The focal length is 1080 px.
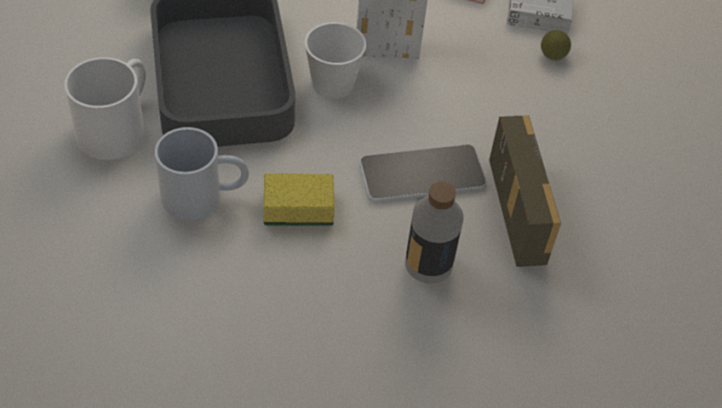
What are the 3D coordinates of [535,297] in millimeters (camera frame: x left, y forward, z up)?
(-208, 1285, -112)

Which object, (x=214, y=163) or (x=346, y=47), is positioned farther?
(x=346, y=47)

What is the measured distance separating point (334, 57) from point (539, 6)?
32.0 cm

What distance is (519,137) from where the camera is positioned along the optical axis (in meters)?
1.33

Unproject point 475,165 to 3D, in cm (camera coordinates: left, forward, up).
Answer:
(-14.8, 139.9, 5.0)

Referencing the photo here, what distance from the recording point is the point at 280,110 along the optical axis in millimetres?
1379

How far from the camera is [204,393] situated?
3.865 ft

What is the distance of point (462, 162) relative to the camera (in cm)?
140.1

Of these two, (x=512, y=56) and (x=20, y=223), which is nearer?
(x=20, y=223)

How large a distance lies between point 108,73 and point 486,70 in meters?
0.52

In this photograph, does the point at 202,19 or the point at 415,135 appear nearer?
the point at 415,135

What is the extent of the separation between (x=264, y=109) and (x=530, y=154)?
0.37 meters

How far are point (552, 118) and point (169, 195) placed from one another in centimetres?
53.0

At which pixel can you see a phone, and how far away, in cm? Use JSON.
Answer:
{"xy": [421, 172], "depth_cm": 138.6}

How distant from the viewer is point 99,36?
4.977ft

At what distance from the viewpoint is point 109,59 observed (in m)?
1.35

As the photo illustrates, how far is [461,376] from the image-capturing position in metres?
1.21

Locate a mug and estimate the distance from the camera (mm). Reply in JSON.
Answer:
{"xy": [112, 121], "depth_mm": 1325}

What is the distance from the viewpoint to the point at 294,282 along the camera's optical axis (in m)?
1.28
